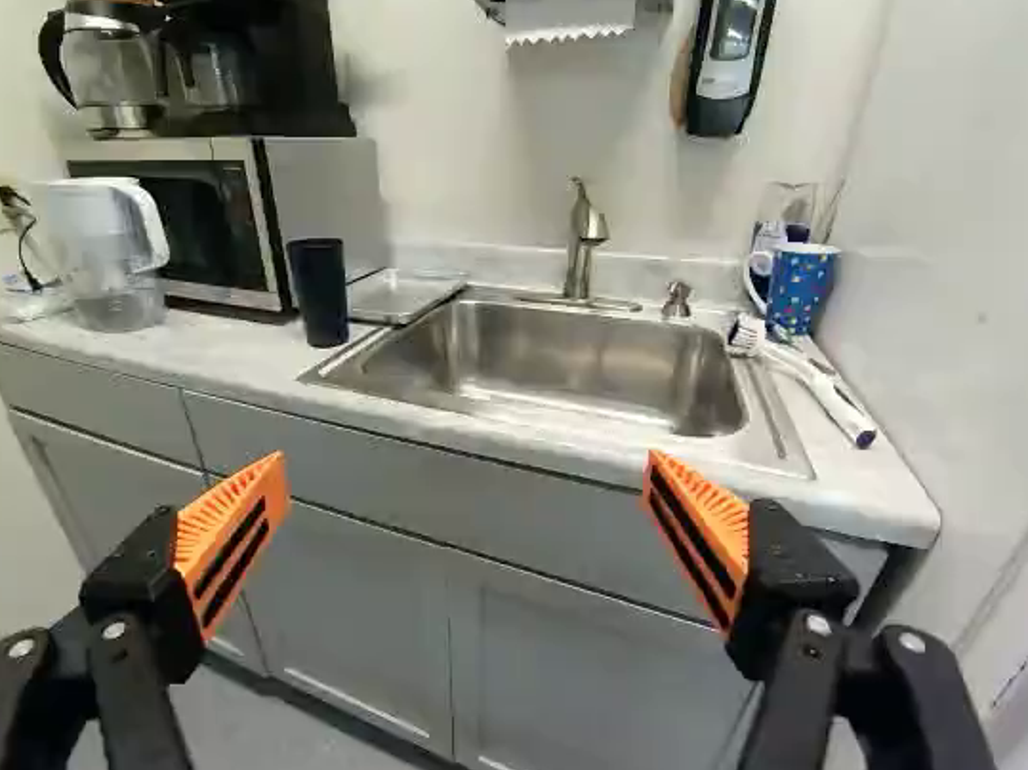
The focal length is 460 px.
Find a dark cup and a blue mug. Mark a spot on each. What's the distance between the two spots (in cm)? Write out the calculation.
Dark cup: at (315, 258), depth ~ 72.3 cm
Blue mug: at (801, 267), depth ~ 73.6 cm
Gap in the image plane ~ 78.0 cm
Depth gap = 73.6 - 72.3 = 1.3 cm
Total distance = sqrt(gap in the image plane**2 + depth gap**2) = sqrt(78.0**2 + 1.3**2) = 78.0 cm
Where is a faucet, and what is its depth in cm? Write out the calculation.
Location: (586, 229)
Edge pixels: (582, 300), (589, 201)
Apparent span = sqrt((589 - 582)**2 + (300 - 201)**2) = 99 px
Real span ~ 19.3 cm
Distance from the camera = focal length * real span / apparent span = 460 * 19.3 / 99 = 89.7 cm
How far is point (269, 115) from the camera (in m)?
0.800
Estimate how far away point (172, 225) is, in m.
0.875
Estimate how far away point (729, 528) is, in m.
0.132
